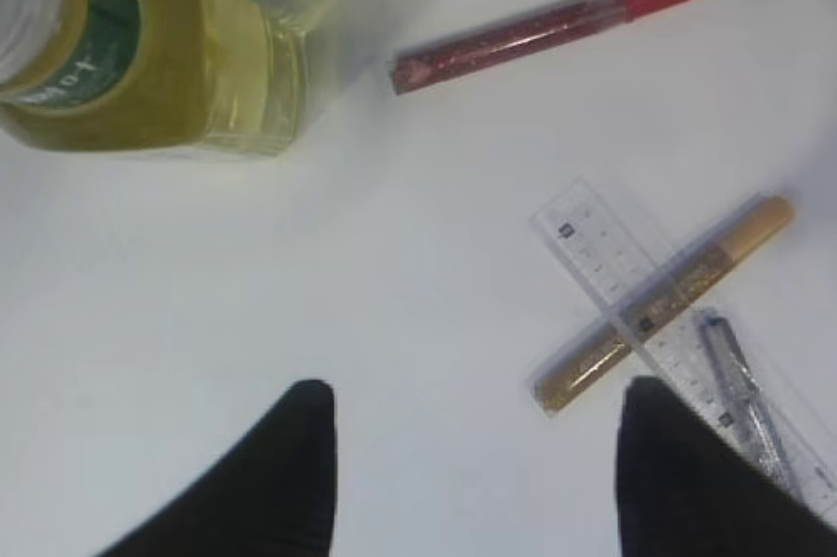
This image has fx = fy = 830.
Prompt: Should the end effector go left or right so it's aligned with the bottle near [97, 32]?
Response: Left

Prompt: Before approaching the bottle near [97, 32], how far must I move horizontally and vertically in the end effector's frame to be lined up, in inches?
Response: 3.2 in to the left / 1.8 in up

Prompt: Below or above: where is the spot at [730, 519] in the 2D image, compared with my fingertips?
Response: Below

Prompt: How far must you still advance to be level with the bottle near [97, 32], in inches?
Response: 3.0 in

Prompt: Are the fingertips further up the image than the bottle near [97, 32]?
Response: No

